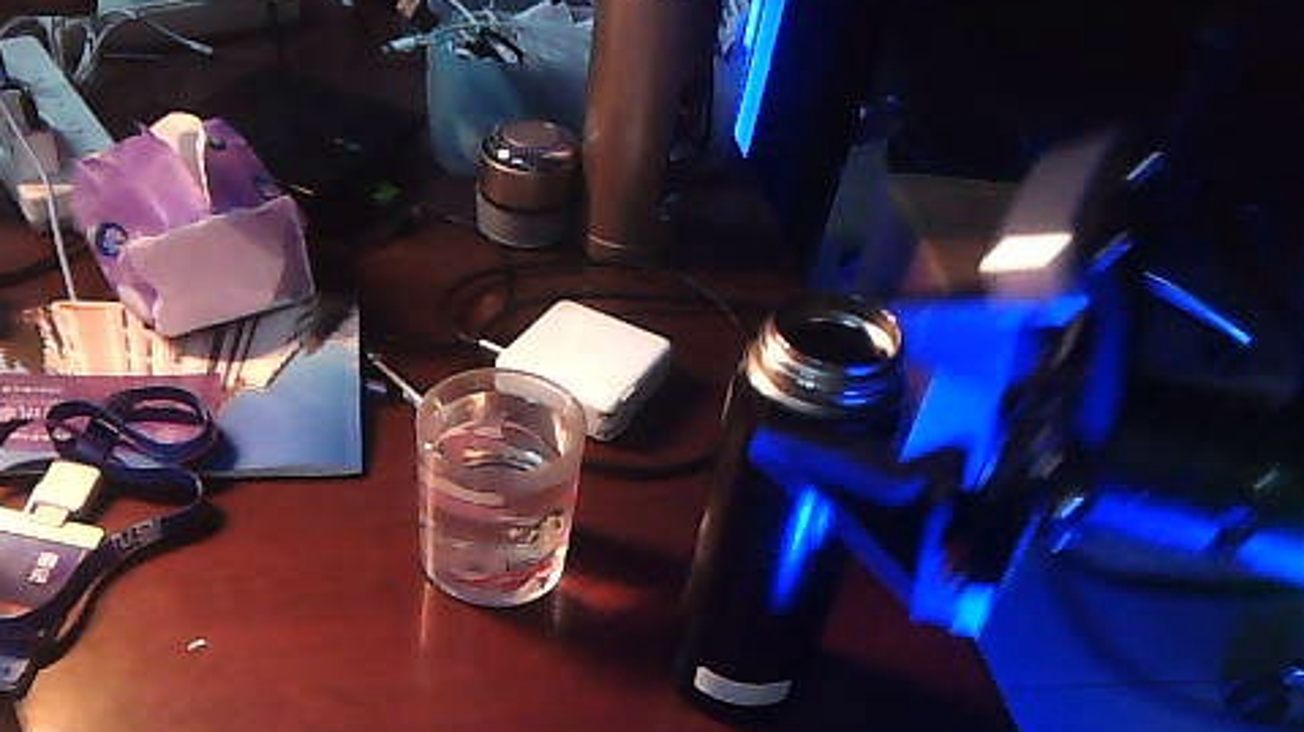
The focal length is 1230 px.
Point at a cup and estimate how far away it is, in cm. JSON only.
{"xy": [502, 428], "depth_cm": 58.6}
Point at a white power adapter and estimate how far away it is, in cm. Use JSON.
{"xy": [592, 352], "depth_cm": 71.6}
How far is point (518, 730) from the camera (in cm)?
55.9
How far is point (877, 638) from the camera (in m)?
0.612
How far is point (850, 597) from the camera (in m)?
0.631
